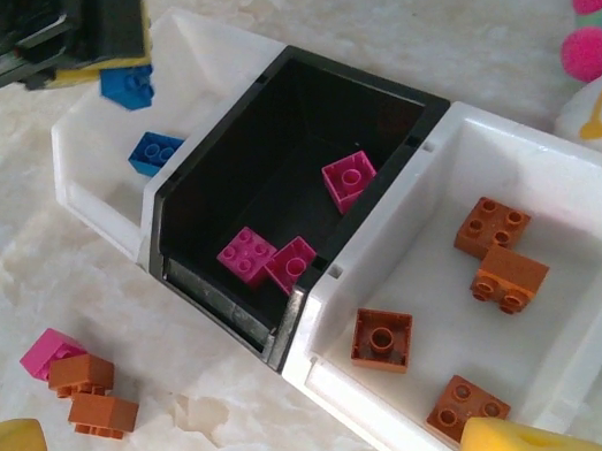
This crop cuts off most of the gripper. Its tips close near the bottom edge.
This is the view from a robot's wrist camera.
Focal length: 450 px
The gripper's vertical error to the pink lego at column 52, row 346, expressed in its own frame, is 11.4 cm down.
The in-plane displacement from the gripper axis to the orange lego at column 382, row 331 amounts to 7.9 cm right and 7.8 cm down.
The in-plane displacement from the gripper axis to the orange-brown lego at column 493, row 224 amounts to 15.1 cm right and 2.4 cm down.
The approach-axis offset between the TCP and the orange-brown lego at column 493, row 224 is 19.5 cm.
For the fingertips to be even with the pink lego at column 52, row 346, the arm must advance 19.4 cm.
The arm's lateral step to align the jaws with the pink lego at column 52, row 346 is 13.9 cm left.
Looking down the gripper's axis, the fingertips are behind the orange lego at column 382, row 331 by 15.8 cm.
